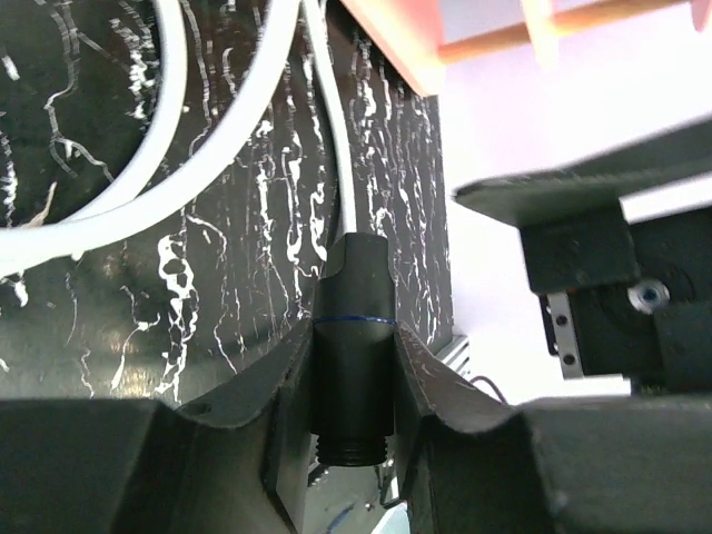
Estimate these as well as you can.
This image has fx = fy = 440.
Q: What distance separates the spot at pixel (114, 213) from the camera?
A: 19.0 cm
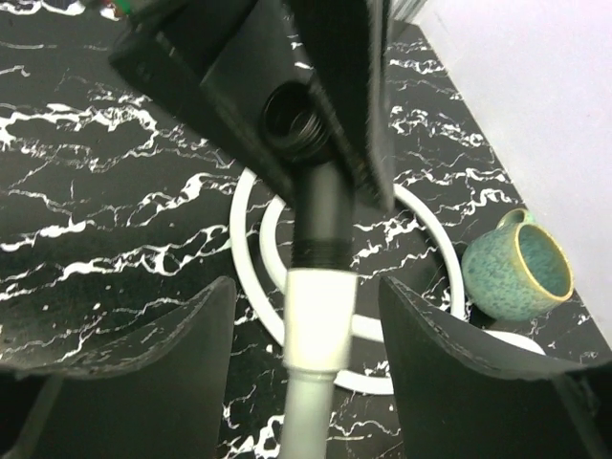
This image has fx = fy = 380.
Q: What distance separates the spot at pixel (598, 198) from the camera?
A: 52.9 cm
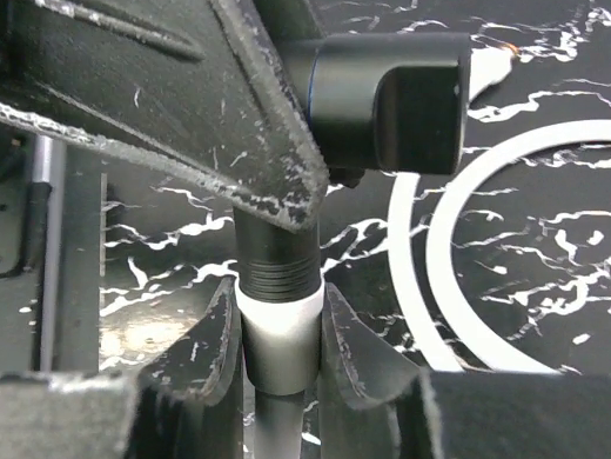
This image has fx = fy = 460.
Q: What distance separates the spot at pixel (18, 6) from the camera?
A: 8.7 cm
